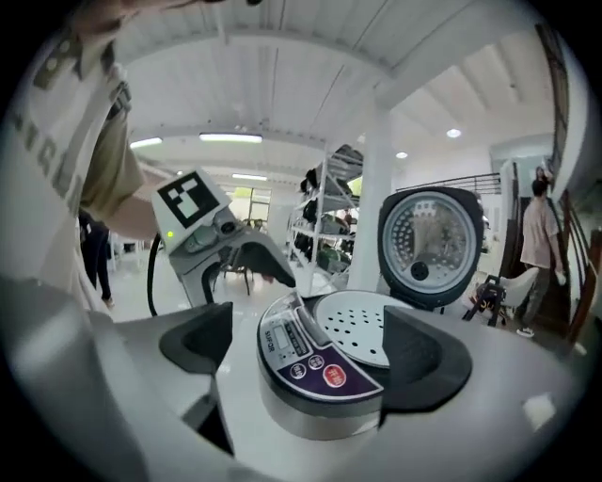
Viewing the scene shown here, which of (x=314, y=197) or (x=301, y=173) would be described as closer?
(x=314, y=197)

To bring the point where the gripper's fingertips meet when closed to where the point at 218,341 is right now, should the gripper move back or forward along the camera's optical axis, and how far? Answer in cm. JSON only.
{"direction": "back", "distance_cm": 4.2}

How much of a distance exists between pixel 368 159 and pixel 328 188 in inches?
20.99

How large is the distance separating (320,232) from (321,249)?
262 millimetres

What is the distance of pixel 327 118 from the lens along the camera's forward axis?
1.88m

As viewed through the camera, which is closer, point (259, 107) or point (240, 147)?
point (259, 107)

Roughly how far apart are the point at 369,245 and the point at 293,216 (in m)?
2.37

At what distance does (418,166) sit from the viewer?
5203 millimetres

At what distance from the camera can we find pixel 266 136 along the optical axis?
7.896ft

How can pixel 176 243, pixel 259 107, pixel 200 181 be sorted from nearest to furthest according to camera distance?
pixel 176 243 → pixel 200 181 → pixel 259 107

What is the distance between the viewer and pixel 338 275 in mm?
1528

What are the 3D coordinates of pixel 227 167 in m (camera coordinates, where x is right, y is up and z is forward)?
(-2.452, 2.216, 3.899)

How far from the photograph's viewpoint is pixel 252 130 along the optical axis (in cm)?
232.0

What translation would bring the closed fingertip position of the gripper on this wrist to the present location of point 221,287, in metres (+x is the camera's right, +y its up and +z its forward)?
(-1.399, -0.804, 2.017)

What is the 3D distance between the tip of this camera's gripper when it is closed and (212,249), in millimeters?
117

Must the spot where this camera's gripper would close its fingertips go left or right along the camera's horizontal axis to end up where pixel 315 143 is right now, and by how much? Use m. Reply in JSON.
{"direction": "right", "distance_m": 0.233}

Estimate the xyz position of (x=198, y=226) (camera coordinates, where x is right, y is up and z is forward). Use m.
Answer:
(-0.109, 0.011, 0.125)

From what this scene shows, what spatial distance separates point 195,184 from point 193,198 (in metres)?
0.02

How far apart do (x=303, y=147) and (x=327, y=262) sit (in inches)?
97.59

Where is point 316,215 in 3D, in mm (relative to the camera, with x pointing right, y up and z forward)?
(122, 224, 1431)

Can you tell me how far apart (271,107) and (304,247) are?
2193 mm

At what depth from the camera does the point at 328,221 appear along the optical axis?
1.55 meters

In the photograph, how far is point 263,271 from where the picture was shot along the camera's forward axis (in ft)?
0.73

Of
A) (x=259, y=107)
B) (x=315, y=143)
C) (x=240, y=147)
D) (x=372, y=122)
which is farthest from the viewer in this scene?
(x=240, y=147)

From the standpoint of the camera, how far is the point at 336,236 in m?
1.53

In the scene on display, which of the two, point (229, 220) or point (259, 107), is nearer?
point (229, 220)

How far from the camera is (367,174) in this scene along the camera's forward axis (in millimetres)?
1338
